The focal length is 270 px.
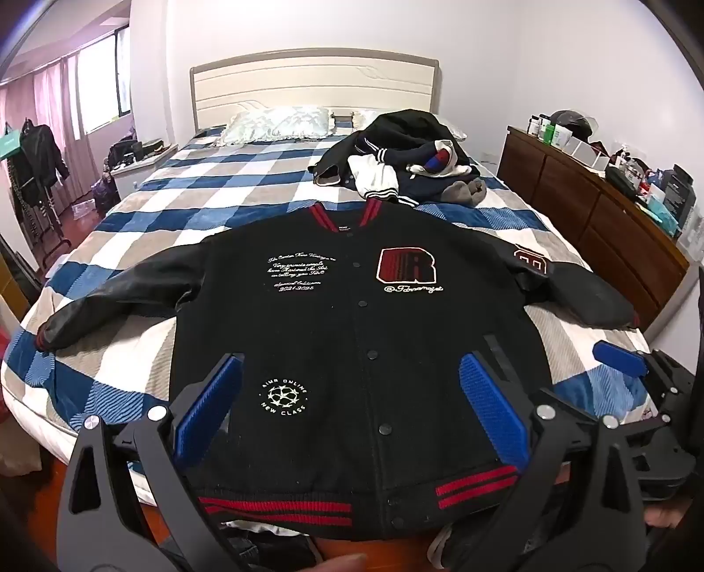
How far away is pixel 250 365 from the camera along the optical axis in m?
0.338

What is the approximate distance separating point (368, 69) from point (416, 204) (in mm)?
1350

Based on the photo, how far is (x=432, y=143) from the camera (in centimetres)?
72.3

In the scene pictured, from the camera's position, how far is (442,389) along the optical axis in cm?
32.1

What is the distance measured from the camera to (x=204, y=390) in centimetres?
8.2

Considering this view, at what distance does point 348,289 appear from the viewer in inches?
18.75

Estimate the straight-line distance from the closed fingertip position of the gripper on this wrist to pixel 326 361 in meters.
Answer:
0.237

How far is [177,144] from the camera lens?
1.572 metres

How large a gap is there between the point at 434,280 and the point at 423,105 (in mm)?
1693

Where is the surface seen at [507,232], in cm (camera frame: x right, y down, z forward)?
(44.2, -14.7, 67.5)

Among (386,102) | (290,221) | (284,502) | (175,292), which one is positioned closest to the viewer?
(284,502)

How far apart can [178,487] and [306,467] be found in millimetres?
243

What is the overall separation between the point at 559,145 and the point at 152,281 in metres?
1.580

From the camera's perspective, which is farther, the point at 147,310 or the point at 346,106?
the point at 346,106

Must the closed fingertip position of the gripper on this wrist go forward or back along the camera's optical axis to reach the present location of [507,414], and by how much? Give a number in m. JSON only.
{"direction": "back", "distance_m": 0.058}

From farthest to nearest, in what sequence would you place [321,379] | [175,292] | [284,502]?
[175,292], [321,379], [284,502]

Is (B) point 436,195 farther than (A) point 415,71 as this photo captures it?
No

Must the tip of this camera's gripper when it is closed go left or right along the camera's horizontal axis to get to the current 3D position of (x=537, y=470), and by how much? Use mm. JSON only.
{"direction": "right", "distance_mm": 48}

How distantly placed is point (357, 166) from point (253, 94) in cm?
125.9

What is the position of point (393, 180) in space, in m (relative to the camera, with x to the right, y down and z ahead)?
(0.128, -0.317, 0.781)

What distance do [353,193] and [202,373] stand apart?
67.6cm

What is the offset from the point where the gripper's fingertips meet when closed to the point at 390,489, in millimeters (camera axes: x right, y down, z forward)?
(40, 177, 92)

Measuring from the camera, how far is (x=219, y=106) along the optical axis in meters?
1.446

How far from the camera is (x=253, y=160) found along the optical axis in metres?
1.105

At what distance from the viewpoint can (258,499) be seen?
0.202 m

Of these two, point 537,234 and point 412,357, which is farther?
point 537,234

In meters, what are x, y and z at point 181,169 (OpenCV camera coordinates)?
(-0.805, -0.546, 1.028)
